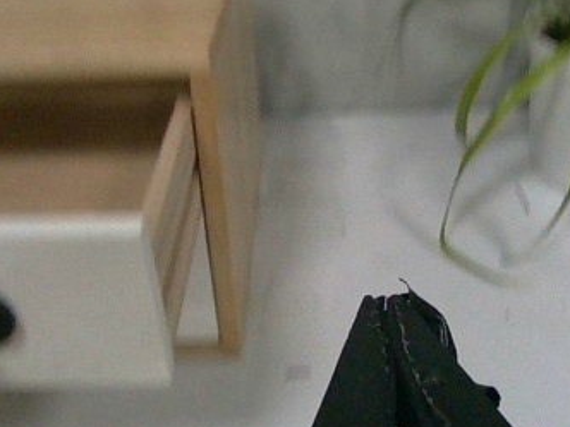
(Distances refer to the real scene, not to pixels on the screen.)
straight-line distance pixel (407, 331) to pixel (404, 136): 61.3 cm.
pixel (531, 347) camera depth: 45.3 cm.
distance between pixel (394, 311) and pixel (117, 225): 15.7 cm.
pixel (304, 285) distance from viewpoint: 51.2 cm.
